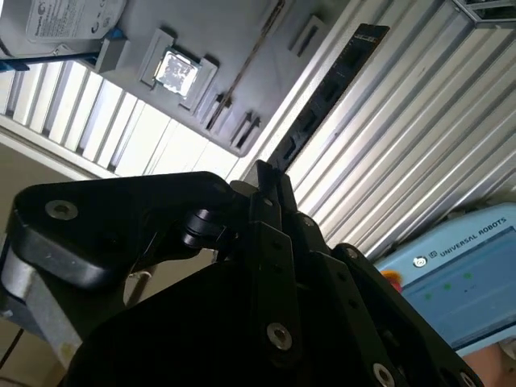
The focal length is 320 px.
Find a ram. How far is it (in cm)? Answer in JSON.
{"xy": [331, 88], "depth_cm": 13.8}
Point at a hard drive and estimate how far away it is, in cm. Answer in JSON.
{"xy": [64, 21], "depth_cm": 22.0}
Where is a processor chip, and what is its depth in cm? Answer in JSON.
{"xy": [176, 72], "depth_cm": 30.7}
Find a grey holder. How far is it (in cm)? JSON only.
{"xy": [233, 56], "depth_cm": 30.9}
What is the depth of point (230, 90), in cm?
32.1
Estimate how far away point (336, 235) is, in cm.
41.4
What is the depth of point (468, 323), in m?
0.437
